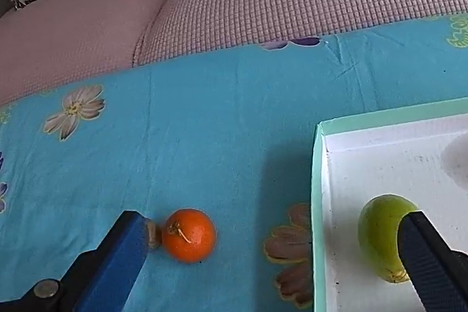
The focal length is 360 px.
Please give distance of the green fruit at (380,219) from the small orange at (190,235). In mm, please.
114 mm
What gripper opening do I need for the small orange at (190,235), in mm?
34 mm
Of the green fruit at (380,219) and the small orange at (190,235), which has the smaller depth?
The green fruit
